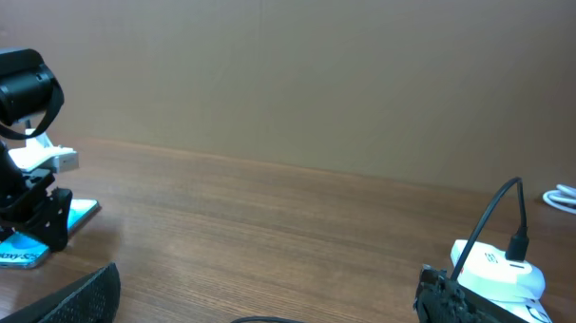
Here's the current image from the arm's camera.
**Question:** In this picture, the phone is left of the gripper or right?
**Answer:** That's left.

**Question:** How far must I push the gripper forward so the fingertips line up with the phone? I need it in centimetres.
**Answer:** About 21.6 centimetres along the axis.

